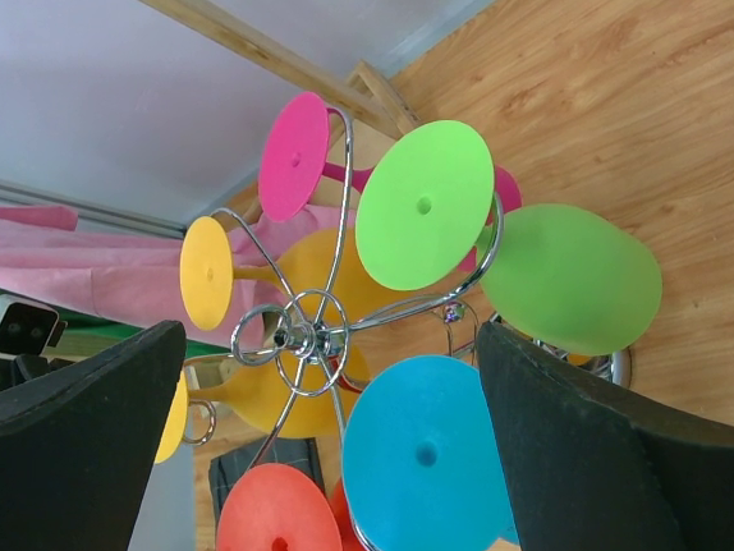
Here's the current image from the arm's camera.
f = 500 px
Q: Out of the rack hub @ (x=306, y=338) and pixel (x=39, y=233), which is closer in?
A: The rack hub @ (x=306, y=338).
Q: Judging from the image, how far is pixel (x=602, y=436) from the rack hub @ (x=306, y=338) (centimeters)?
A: Roughly 19.3 centimeters.
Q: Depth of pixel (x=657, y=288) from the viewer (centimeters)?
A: Roughly 28.9 centimeters.
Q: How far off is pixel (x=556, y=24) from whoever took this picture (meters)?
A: Roughly 0.557 meters.
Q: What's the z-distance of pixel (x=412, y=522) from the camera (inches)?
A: Roughly 7.0 inches.
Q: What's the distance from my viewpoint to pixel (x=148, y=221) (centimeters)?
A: Roughly 106.1 centimeters.
